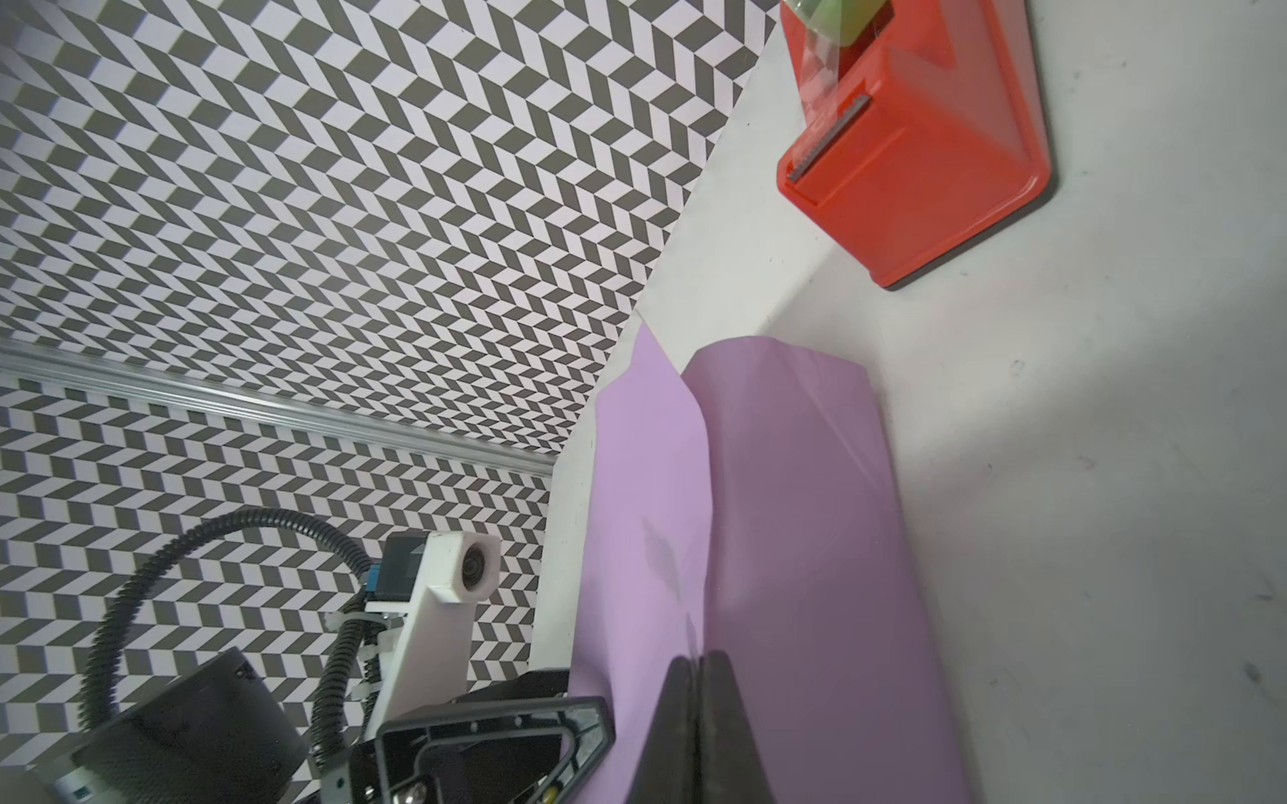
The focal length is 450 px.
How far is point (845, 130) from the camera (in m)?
0.121
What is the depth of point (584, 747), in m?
0.154
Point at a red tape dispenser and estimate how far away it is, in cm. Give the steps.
Pixel: (918, 157)
Opposite edges: (795, 143), (1048, 143)
Apparent size = 1048 - 795 = 253 px
Actual size ≈ 6.8 cm
Distance = focal length × actual size / apparent size = 450 × 6.8 / 253 = 12.1 cm
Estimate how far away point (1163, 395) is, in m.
0.100
